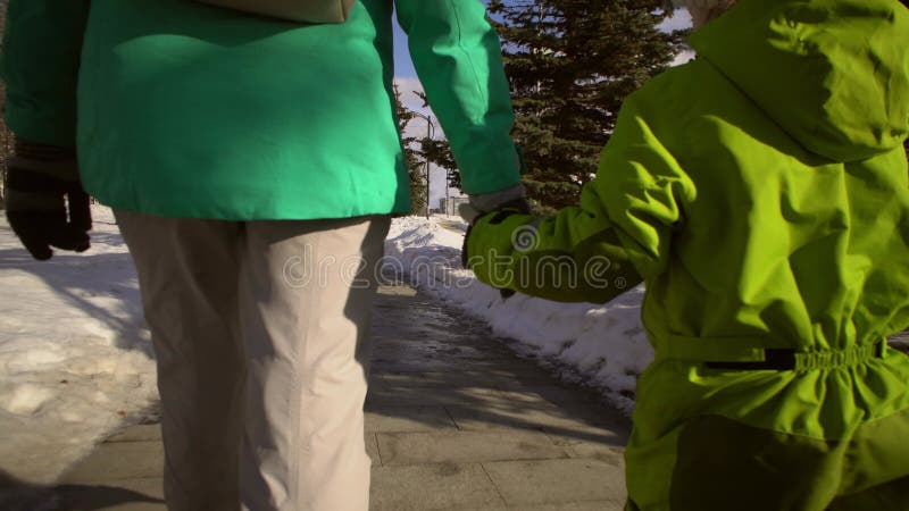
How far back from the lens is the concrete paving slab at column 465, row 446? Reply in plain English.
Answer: It's roughly 7.0 feet from the lens.
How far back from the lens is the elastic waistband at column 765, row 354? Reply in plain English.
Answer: 3.8 feet.
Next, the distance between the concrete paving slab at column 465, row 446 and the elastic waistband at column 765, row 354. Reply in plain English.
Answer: Close to 3.8 feet.
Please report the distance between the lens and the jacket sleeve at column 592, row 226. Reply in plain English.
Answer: 3.9 feet from the camera.
